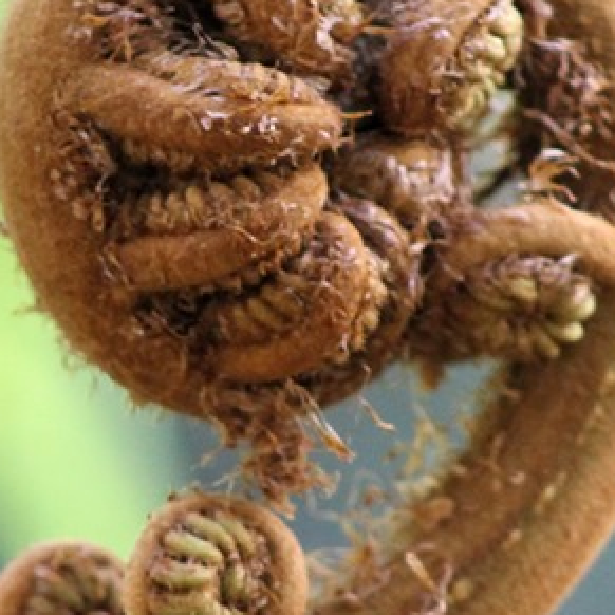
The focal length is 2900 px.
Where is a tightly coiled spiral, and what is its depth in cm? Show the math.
Location: (307, 146)
Opposite edges: (28, 267), (561, 39)
Apparent span = √((561 − 28)² + (267 − 39)²) = 580 px
Physical span ≈ 5.3 cm
Depth = focal length × physical span / apparent span = 2900 × 5.3 / 580 = 26.5 cm
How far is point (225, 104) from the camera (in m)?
0.256
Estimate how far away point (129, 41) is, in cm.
26.2
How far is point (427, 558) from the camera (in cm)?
28.1
